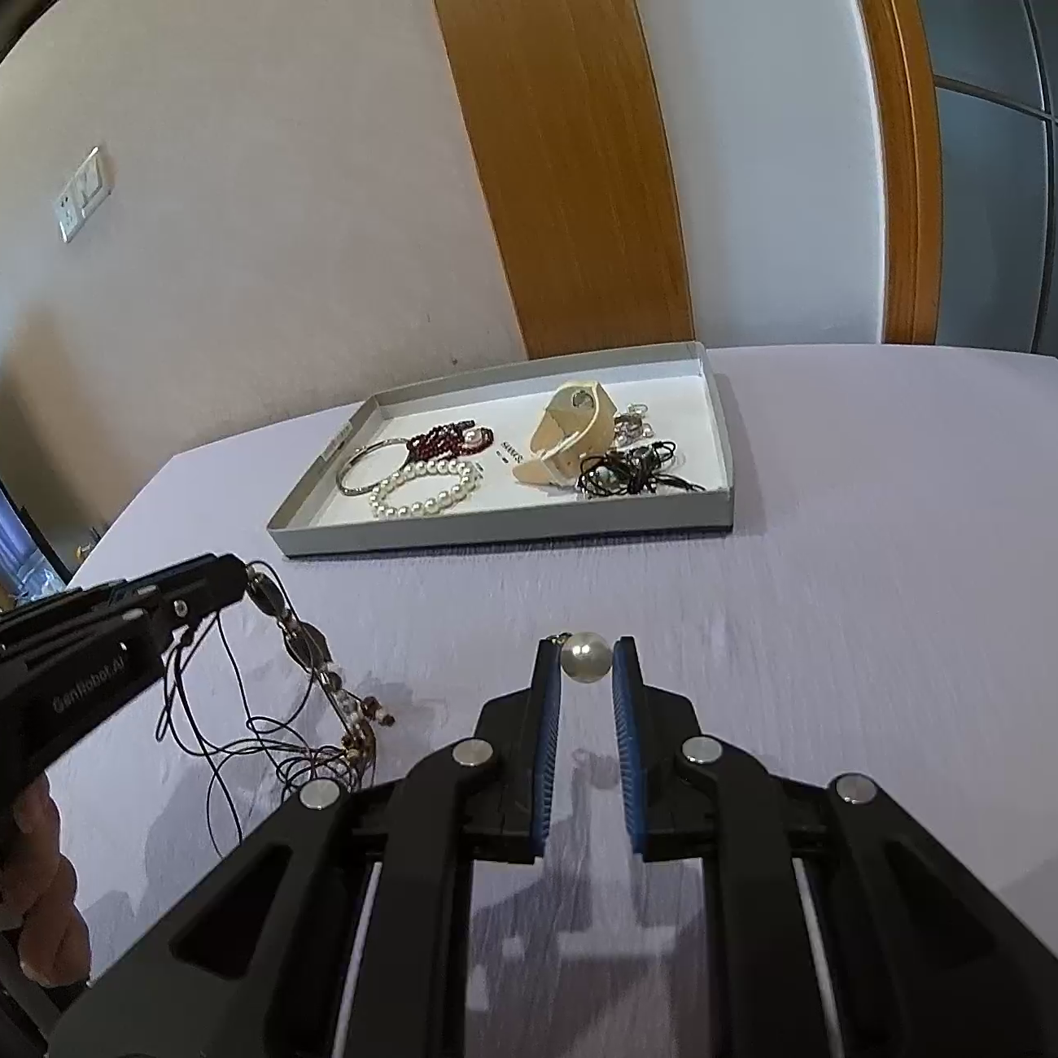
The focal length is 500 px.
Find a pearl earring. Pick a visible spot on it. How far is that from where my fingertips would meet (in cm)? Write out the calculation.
Where the fingertips would meet: at (591, 667), depth ≈ 12.9 cm
Pearl earring: at (584, 658), depth ≈ 12.4 cm
Forward = object depth - fingertip depth = 12.4 - 12.9 = -0.5 cm
Right of the fingertips ≈ -0.2 cm
Down from the fingertips ≈ -0.4 cm
Total distance = √(forward² + right² + down²) = √((-0.5)² + (-0.2)² + (-0.4)²) = 0.7 cm
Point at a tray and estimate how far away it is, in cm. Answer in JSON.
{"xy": [506, 521], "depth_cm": 26.2}
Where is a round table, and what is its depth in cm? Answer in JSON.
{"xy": [953, 570], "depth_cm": 20.2}
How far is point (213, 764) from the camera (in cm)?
19.1
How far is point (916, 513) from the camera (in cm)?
23.4
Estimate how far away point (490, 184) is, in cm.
35.8
